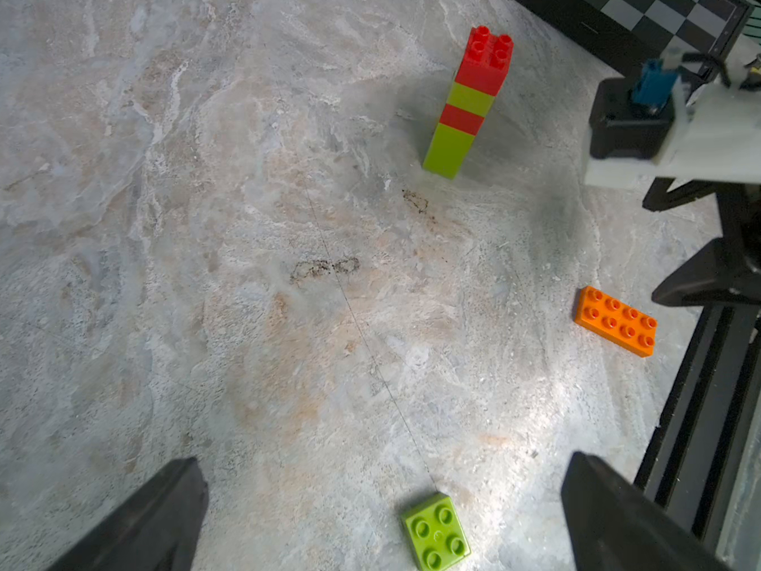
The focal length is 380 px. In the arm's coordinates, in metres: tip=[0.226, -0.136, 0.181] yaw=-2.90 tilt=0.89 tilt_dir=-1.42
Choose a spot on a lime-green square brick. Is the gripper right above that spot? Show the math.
Lime-green square brick: at (439, 544)
Where the gripper would land: (351, 451)
Gap right in the picture ≈ 0.057 m
Gap up in the picture ≈ -0.049 m
Picture right, in the arm's axes = (cos(yaw), sin(yaw)) = (cos(-2.90), sin(-2.90)) = (-0.971, -0.239)
Picture up, in the arm's axes = (-sin(yaw), cos(yaw)) = (0.239, -0.971)
Move = gap right · picture right + gap up · picture up = 0.057 · (-0.971, -0.239) + (-0.049) · (0.239, -0.971) = (-0.067, 0.034) m
Goal = tip + move = (0.226, -0.136) + (-0.067, 0.034) = (0.159, -0.102) m
Length of the move = √((-0.067)² + 0.034²) = 0.075 m
Lined up (within 0.02 m)? 0.075 ≥ 0.02, so no
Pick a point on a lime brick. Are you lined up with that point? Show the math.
Lime brick: at (451, 144)
Where the gripper would land: (351, 451)
Gap right in the picture ≈ 0.075 m
Gap up in the picture ≈ 0.220 m
Picture right, in the arm's axes = (cos(yaw), sin(yaw)) = (cos(-2.90), sin(-2.90)) = (-0.971, -0.239)
Picture up, in the arm's axes = (-sin(yaw), cos(yaw)) = (0.239, -0.971)
Move = gap right · picture right + gap up · picture up = 0.075 · (-0.971, -0.239) + 0.220 · (0.239, -0.971) = (-0.020, -0.232) m
Goal = tip + move = (0.226, -0.136) + (-0.020, -0.232) = (0.206, -0.368) m
Length of the move = √((-0.020)² + (-0.232)²) = 0.233 m
Lined up (within 0.02 m)? 0.233 ≥ 0.02, so no
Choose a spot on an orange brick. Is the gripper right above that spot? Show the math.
Orange brick: at (616, 320)
Where the gripper would land: (351, 451)
Gap right in the picture ≈ 0.216 m
Gap up in the picture ≈ 0.091 m
Picture right, in the arm's axes = (cos(yaw), sin(yaw)) = (cos(-2.90), sin(-2.90)) = (-0.971, -0.239)
Picture up, in the arm's axes = (-sin(yaw), cos(yaw)) = (0.239, -0.971)
Move = gap right · picture right + gap up · picture up = 0.216 · (-0.971, -0.239) + 0.091 · (0.239, -0.971) = (-0.188, -0.140) m
Goal = tip + move = (0.226, -0.136) + (-0.188, -0.140) = (0.038, -0.276) m
Length of the move = √((-0.188)² + (-0.140)²) = 0.234 m
Lined up (within 0.02 m)? 0.234 ≥ 0.02, so no
